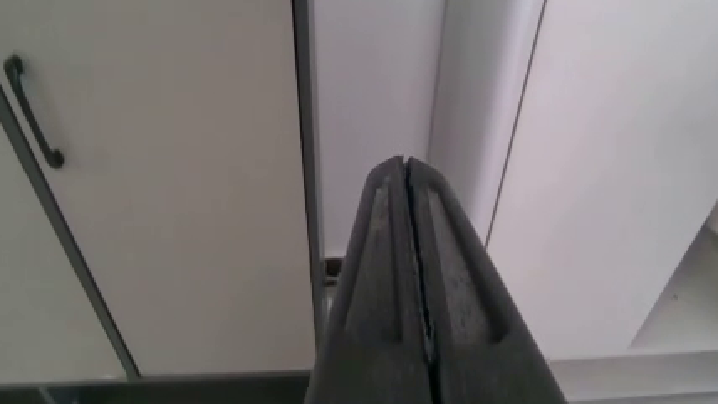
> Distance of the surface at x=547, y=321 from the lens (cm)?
71 cm
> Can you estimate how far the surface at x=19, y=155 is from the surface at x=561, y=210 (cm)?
52 cm
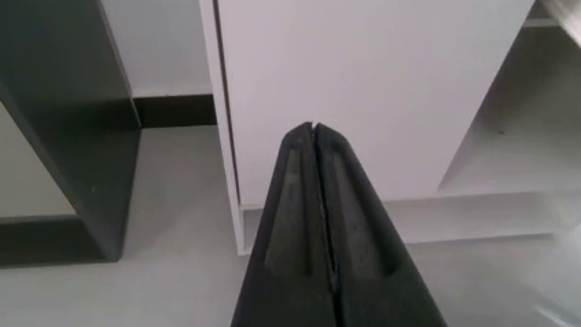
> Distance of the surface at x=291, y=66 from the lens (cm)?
38 cm
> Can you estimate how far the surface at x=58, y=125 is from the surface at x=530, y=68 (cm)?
67 cm
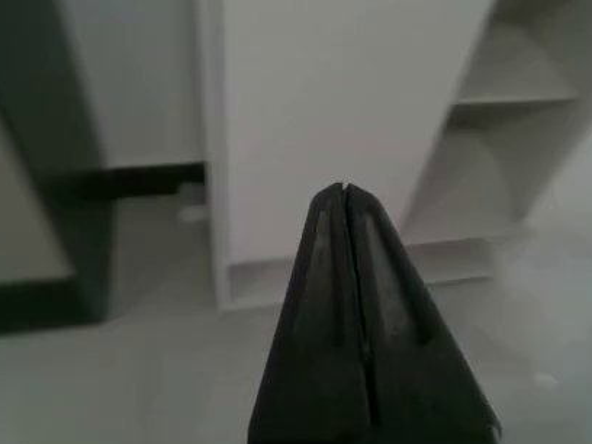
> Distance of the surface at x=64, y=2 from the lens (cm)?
61 cm
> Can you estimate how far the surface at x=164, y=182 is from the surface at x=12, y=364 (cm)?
38 cm
